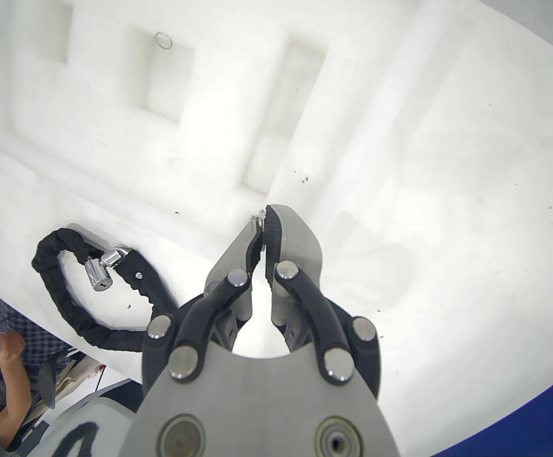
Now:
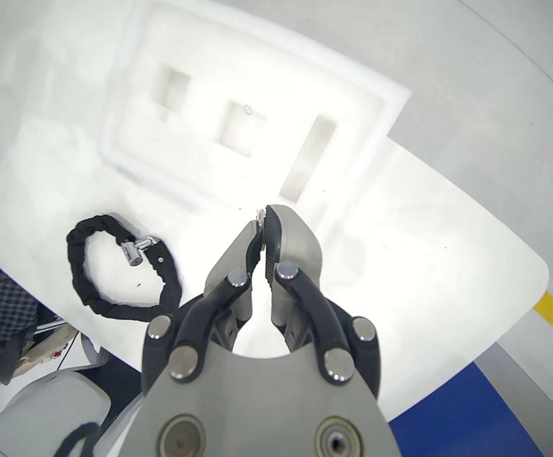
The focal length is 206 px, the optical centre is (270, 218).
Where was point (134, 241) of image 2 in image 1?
[99, 257]
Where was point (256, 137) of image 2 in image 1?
[209, 42]
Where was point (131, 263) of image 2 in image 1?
[95, 287]
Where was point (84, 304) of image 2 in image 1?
[79, 334]
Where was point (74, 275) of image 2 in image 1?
[57, 303]
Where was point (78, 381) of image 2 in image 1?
[106, 407]
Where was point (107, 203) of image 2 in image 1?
[63, 213]
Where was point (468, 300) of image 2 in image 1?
out of view
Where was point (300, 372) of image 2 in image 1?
on the gripper
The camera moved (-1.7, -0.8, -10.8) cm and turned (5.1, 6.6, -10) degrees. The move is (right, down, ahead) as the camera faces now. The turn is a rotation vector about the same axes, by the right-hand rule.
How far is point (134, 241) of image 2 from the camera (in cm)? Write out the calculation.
Same point in image 1: (99, 257)
Lens distortion: too large to triangulate
Depth ≈ 30.9 cm
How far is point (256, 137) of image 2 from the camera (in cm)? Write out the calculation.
Same point in image 1: (209, 42)
Lens distortion: too large to triangulate
Depth ≈ 23.1 cm
